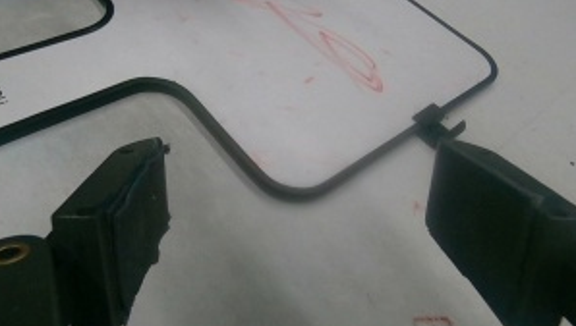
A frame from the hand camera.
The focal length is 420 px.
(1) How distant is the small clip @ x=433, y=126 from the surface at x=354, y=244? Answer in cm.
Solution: 7.3 cm.
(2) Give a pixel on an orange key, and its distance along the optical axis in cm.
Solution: I don't see any orange key in this image.
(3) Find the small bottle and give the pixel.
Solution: I don't see any small bottle in this image.
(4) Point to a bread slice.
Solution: No bread slice in view, so I can't say.
